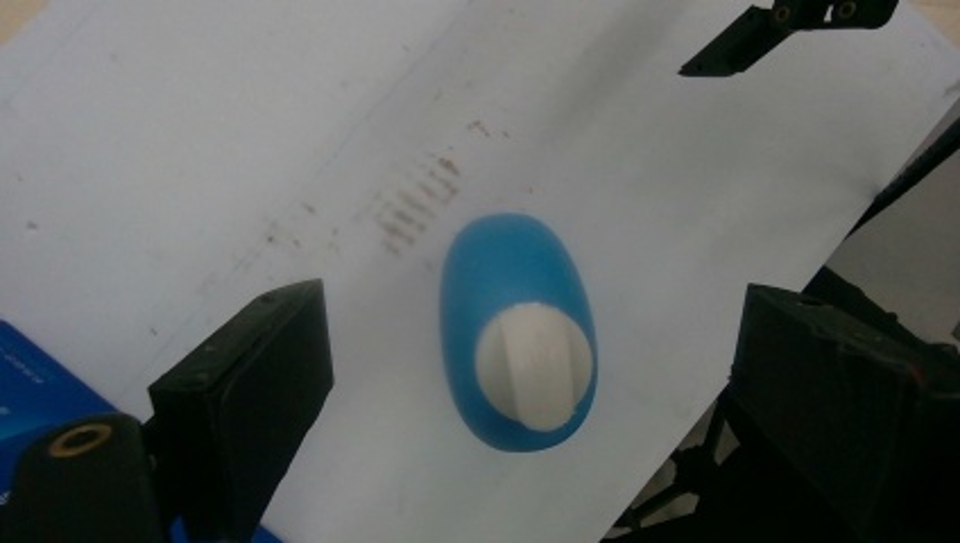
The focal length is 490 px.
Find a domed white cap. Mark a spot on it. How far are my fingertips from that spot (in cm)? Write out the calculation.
Where the fingertips would meet: at (522, 304), depth ≈ 11.4 cm
Domed white cap: at (535, 356), depth ≈ 12.8 cm
Ahead = object depth − fingertip depth = 12.8 − 11.4 = 1.4 cm
Right of the fingertips ≈ 0.5 cm
Down from the fingertips ≈ 1.5 cm
Total distance = √(ahead² + right² + down²) = √(1.4² + 0.5² + 1.5²) = 2.1 cm
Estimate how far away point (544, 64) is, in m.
0.331
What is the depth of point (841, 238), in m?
0.341
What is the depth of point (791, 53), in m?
0.340
